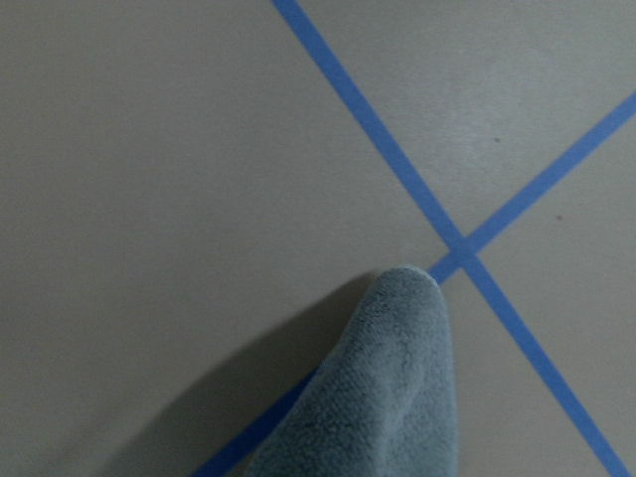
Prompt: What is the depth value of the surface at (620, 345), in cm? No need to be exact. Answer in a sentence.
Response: The camera sees the surface at (620, 345) at a depth of 26 cm.

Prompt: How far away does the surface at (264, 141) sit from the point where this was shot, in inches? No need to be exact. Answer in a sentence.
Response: The distance from the camera to the surface at (264, 141) is 8 in.

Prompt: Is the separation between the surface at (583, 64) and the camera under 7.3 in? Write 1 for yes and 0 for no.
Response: 0

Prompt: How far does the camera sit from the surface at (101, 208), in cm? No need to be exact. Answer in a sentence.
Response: From the lens, the surface at (101, 208) is about 20 cm away.

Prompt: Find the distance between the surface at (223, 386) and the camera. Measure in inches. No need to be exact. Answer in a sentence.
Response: The surface at (223, 386) lies at roughly 8 in from the camera.

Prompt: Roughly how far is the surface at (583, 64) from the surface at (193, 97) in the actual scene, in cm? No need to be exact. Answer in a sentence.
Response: In the real scene, the surface at (583, 64) and the surface at (193, 97) are separated by 21 cm, point to point.

